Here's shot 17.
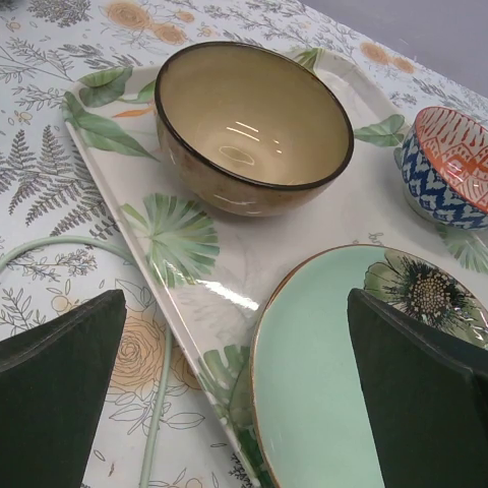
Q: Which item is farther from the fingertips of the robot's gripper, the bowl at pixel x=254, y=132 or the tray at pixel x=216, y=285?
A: bowl
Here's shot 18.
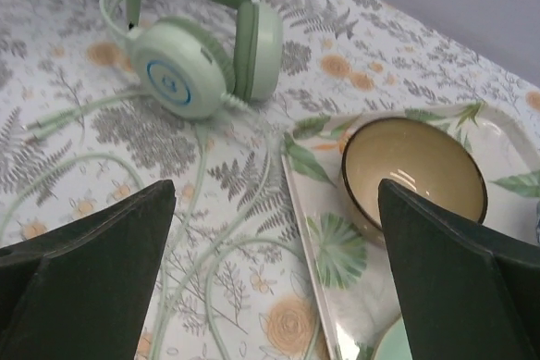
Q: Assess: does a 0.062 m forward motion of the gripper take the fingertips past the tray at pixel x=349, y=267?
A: Yes
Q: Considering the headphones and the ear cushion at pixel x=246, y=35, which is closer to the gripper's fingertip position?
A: headphones
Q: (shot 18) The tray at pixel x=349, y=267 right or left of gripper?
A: right
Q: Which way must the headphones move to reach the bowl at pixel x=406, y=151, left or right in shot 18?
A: right
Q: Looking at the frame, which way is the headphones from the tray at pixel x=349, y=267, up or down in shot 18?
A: up
